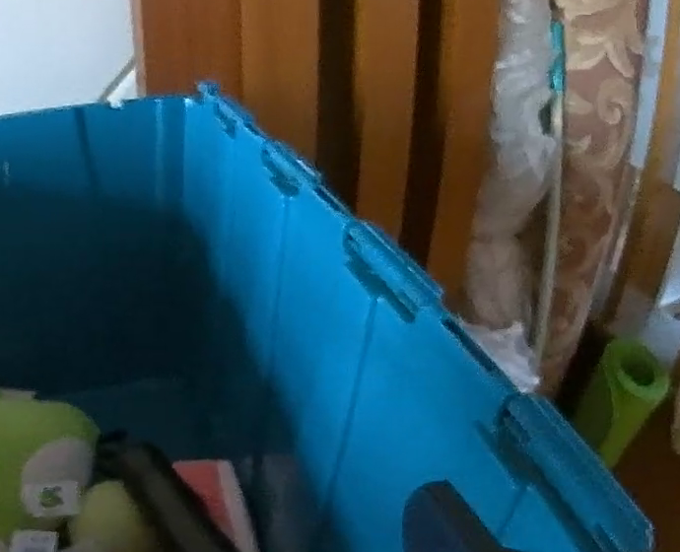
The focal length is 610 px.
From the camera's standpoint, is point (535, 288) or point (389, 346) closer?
point (389, 346)

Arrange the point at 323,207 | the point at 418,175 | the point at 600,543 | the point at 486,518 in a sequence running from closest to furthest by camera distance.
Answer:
the point at 600,543, the point at 486,518, the point at 323,207, the point at 418,175

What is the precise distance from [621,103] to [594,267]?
284mm

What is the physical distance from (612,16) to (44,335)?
892 millimetres

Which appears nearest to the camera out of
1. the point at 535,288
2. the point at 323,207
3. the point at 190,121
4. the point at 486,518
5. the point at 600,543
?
the point at 600,543

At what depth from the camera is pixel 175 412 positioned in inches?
21.95

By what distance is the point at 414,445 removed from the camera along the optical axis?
216 millimetres

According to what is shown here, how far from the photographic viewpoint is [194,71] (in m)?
0.660

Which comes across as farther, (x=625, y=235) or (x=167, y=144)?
(x=625, y=235)

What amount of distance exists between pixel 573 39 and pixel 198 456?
78.8 cm

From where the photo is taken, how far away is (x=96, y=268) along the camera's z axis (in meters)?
0.522

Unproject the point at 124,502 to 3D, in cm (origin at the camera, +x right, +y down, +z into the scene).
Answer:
(-13.7, 15.2, 36.7)

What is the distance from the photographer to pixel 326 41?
710mm

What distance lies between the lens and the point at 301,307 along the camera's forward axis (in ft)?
1.012

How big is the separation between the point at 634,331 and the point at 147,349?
100.3 cm

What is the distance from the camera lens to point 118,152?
19.25 inches

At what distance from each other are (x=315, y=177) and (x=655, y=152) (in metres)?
0.965

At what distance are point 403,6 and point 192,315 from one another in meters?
0.462

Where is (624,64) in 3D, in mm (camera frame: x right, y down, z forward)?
(467, -321, 844)

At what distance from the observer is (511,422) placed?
0.564ft

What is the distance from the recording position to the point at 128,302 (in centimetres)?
55.0

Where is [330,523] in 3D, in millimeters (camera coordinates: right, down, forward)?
(0, 119, 280)
